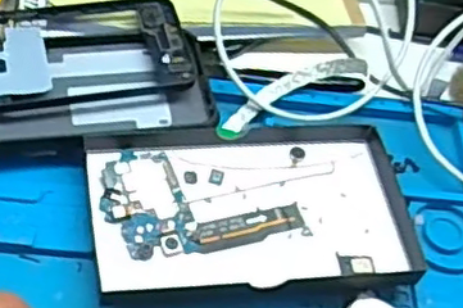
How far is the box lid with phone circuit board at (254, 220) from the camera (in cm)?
44.5
